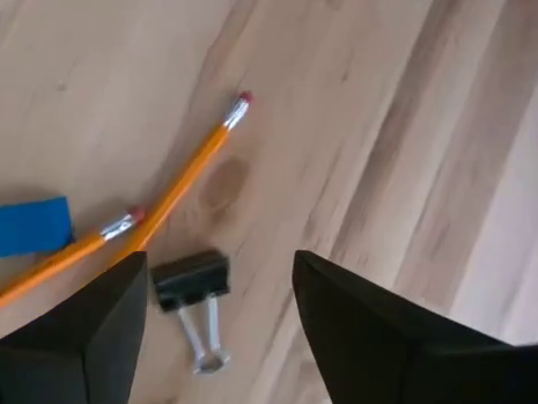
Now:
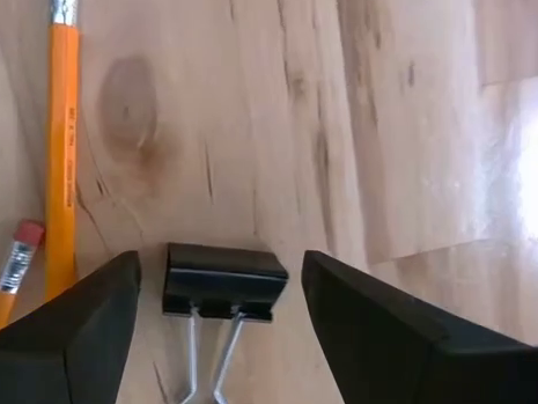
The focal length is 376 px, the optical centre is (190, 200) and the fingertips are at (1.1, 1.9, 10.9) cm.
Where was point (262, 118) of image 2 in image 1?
[285, 230]
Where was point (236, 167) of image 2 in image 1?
[257, 248]
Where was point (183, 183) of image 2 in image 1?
[226, 240]
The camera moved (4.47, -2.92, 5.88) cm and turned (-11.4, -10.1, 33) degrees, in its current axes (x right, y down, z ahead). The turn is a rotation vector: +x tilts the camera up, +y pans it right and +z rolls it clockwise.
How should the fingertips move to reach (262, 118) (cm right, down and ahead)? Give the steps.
In image 1: (285, 230)
Lens distortion: small
Corrected for the turn = (285, 230) rotated by (11.4, 10.1, -33) degrees = (338, 77)
Parallax in x = 338 − 262 = 76 px
Pixels from centre = 338 − 190 = 148 px
Depth = (focal length × move right − pixels from centre × move ahead) ÷ parallax = (376 × 4.47 − 148 × 5.88) ÷ 76 = (1680.72 − 870.24) ÷ 76 = 810.48 ÷ 76 = 10.7 cm
Right of the camera = (x − centre x) × depth ÷ focal length = (262 − 190) × 10.7 ÷ 376 = 2.0 cm
Down from the camera = (y − centre y) × depth ÷ focal length = (118 − 200) × 10.7 ÷ 376 = -2.3 cm
Offset = (right, down, depth) − fingertips = (2.0, -2.3, 10.7) − (1.1, 1.9, 10.9) = (0.9, -4.2, -0.2) cm
Between the fingers? no
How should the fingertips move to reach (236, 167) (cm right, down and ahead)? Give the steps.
In image 1: (257, 248)
Lens distortion: small
Corrected for the turn = (257, 248) rotated by (11.4, 10.1, -33) degrees = (320, 111)
Parallax in x = 320 − 236 = 84 px
Pixels from centre = 320 − 190 = 130 px
Depth = (focal length × move right − pixels from centre × move ahead) ÷ parallax = (376 × 4.47 − 130 × 5.88) ÷ 84 = (1680.72 − 764.4) ÷ 84 = 916.32 ÷ 84 = 10.9 cm
Right of the camera = (x − centre x) × depth ÷ focal length = (236 − 190) × 10.9 ÷ 376 = 1.3 cm
Down from the camera = (y − centre y) × depth ÷ focal length = (167 − 200) × 10.9 ÷ 376 = -1.0 cm
Offset = (right, down, depth) − fingertips = (1.3, -1.0, 10.9) − (1.1, 1.9, 10.9) = (0.2, -2.9, 0.0) cm
Between the fingers? no
